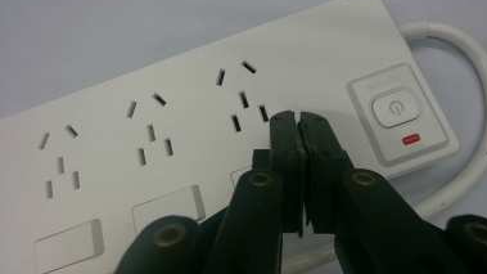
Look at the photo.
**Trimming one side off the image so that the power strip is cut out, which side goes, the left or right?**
left

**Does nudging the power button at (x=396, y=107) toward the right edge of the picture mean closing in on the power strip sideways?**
no

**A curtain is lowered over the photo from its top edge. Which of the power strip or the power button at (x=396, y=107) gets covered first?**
the power button

